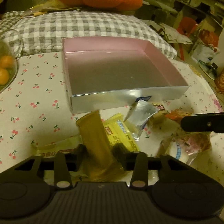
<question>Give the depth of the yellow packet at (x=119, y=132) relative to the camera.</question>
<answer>approximately 176 mm</answer>
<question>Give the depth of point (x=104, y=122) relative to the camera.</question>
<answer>approximately 191 mm</answer>
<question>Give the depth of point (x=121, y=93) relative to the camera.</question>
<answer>approximately 193 mm</answer>
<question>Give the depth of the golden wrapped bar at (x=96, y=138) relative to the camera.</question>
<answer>approximately 157 mm</answer>
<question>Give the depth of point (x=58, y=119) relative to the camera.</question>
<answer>approximately 193 mm</answer>
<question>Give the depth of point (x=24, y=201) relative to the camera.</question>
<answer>approximately 35 mm</answer>
